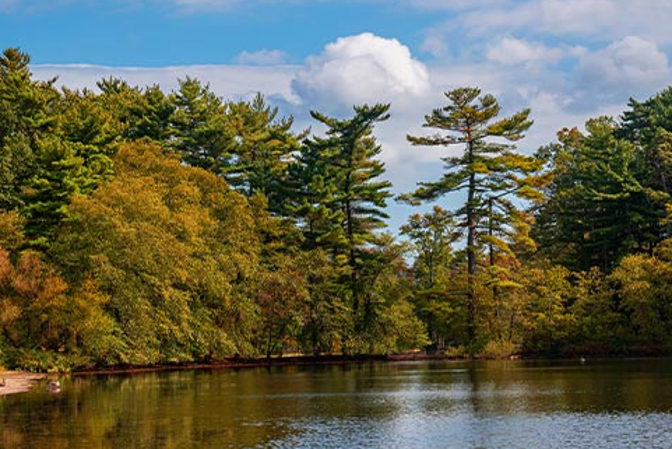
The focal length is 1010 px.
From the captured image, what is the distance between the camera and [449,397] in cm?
5442

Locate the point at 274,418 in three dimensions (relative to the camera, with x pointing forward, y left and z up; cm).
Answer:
(4324, 265, -839)

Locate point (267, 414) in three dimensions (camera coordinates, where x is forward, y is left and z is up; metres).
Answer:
(45.35, 3.10, -8.61)

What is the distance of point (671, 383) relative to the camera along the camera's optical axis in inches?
2390

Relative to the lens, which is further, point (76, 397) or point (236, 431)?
point (76, 397)

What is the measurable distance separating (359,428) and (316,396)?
18137 mm

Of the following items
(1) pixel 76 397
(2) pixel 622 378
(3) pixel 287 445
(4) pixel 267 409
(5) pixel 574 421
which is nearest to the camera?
(3) pixel 287 445

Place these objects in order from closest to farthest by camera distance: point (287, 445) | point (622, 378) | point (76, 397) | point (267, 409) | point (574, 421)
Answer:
point (287, 445)
point (574, 421)
point (267, 409)
point (76, 397)
point (622, 378)

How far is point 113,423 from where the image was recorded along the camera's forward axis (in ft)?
139

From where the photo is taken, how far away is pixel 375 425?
40.1 meters

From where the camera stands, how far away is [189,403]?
5279 centimetres

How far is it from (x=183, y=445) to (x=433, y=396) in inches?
940

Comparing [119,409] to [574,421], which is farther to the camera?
[119,409]

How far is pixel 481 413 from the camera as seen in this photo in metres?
44.8

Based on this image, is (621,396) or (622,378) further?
(622,378)

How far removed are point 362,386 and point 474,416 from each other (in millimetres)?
23615

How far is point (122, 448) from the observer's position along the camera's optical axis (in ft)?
111

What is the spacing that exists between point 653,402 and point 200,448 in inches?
957

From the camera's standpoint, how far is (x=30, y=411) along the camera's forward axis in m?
48.0

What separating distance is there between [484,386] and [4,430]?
32866mm

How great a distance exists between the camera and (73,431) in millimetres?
39008

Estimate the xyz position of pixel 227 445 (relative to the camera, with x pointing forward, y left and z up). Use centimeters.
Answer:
(3414, 372, -754)

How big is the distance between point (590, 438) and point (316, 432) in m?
9.99
